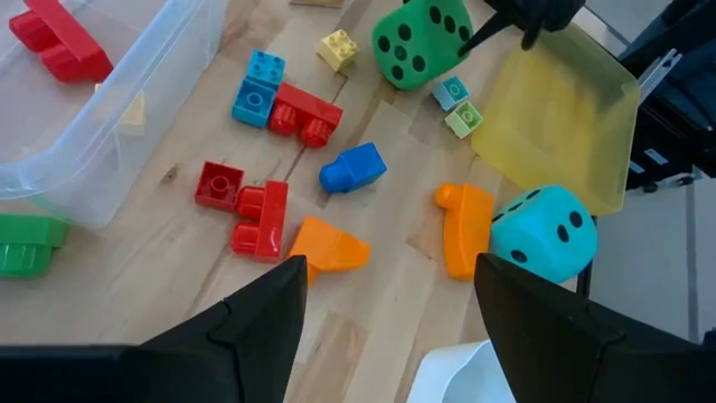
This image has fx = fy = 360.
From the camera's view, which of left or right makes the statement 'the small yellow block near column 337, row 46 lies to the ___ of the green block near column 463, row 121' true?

Left.

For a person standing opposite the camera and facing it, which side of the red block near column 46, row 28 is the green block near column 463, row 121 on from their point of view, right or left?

Left.

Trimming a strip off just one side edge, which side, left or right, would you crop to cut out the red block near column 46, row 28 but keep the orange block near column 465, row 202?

Left.

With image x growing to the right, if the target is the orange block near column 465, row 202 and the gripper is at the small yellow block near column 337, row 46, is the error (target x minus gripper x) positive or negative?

Positive.

